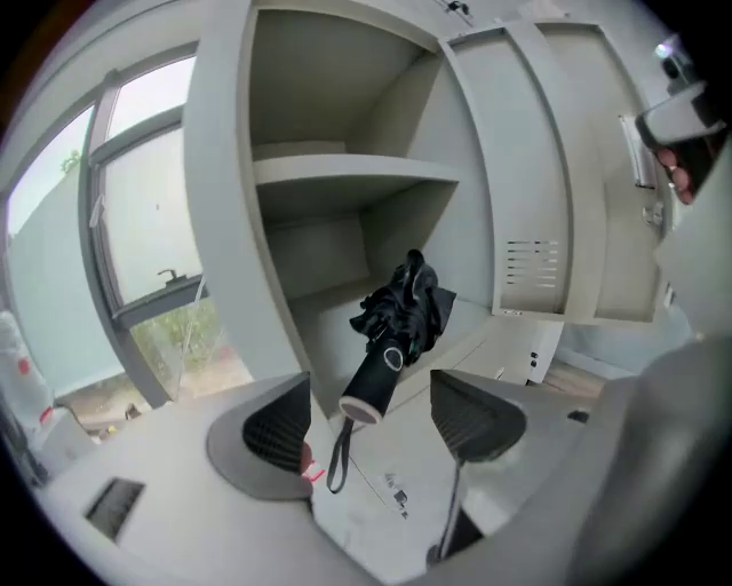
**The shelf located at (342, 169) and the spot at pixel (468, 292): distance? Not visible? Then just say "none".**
It comes to 10 inches.

